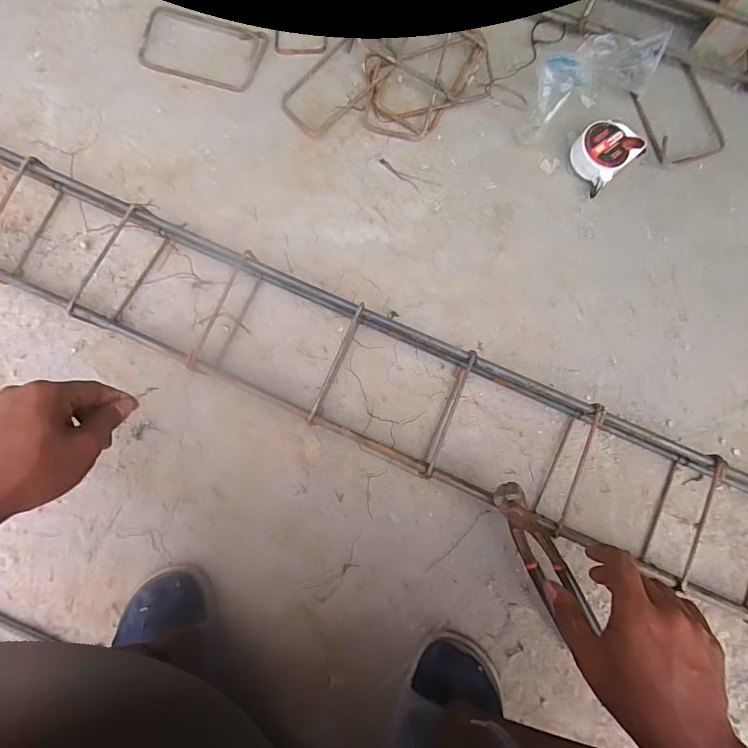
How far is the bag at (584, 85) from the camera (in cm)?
55.0
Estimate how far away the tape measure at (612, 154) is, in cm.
55.4
